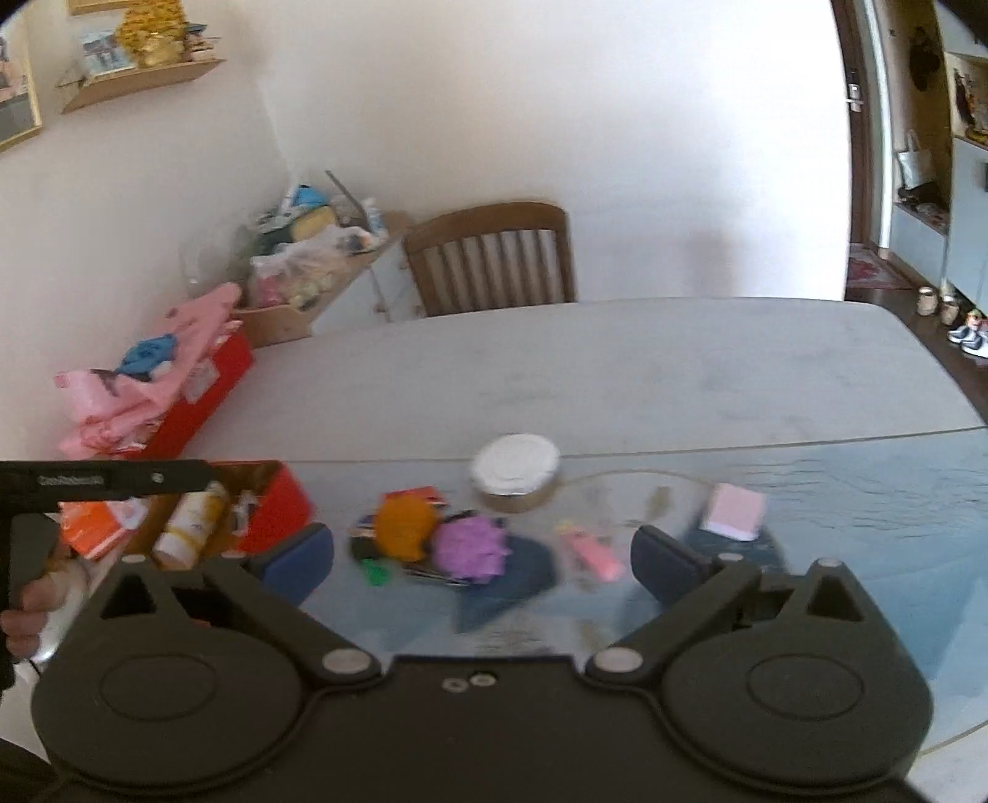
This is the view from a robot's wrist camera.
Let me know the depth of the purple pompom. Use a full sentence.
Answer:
In this image, the depth of the purple pompom is roughly 0.314 metres.
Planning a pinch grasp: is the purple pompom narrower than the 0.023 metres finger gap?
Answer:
nope
